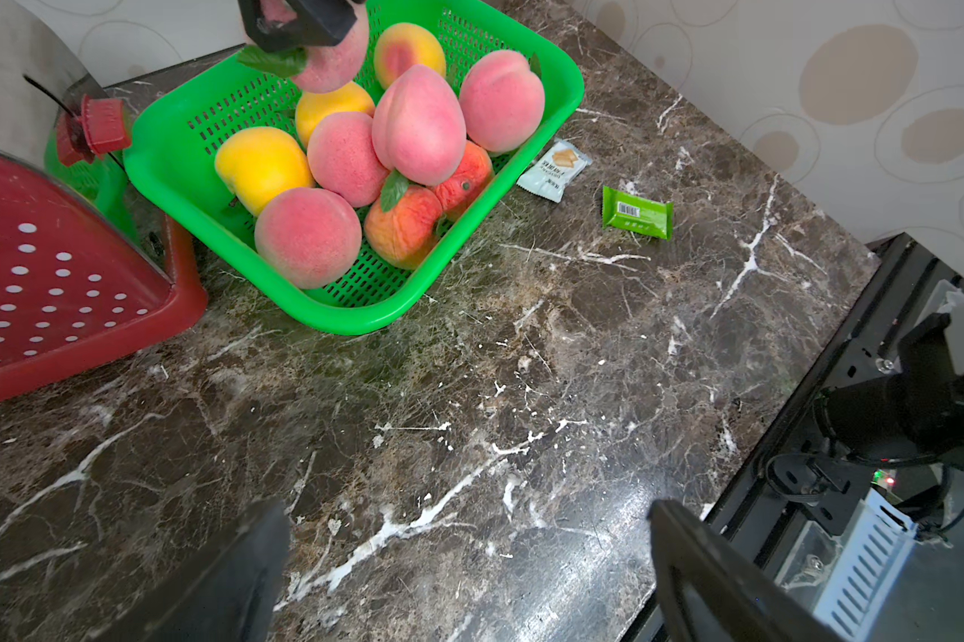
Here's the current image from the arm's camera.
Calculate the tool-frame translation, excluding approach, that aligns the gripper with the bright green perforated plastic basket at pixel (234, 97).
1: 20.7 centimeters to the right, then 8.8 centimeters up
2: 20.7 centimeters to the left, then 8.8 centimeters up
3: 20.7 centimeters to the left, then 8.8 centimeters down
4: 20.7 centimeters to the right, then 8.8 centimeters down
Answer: 2
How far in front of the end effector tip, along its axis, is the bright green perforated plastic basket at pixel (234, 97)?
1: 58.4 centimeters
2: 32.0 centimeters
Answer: 2
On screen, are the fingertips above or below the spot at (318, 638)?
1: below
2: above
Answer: 2
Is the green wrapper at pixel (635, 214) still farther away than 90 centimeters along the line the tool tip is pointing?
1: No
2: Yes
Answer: 1
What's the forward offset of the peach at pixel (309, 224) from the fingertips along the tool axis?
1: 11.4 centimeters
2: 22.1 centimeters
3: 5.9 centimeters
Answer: 2
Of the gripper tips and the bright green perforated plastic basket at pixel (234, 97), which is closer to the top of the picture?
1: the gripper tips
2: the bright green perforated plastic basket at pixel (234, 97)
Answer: 2
